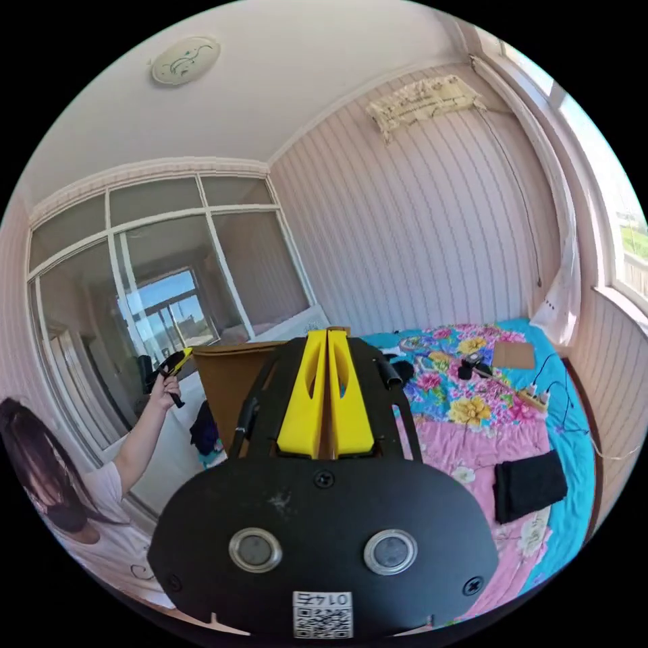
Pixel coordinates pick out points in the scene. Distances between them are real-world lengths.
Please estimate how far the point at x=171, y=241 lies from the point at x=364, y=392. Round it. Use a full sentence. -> In the real scene, the point at x=171, y=241 and the point at x=364, y=392 are separated by 184 cm, point to point.
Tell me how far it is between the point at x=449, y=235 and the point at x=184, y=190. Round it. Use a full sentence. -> The point at x=449, y=235 and the point at x=184, y=190 sit about 233 cm from each other.
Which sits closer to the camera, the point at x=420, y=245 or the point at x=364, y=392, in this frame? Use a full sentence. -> From the camera's viewpoint, the closer of the point at x=420, y=245 and the point at x=364, y=392 is the point at x=364, y=392.
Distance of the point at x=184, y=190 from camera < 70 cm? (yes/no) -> No.
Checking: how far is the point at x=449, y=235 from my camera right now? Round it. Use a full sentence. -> Measured from the camera, the point at x=449, y=235 is 120 cm away.
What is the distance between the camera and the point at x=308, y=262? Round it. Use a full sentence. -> Looking through the camera, the point at x=308, y=262 is about 214 cm away.
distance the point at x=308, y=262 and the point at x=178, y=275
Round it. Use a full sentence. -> A string stretched from the point at x=308, y=262 to the point at x=178, y=275 would measure 140 cm.
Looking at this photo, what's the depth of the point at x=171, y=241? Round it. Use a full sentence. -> From where the picture was taken, the point at x=171, y=241 is about 115 cm away.
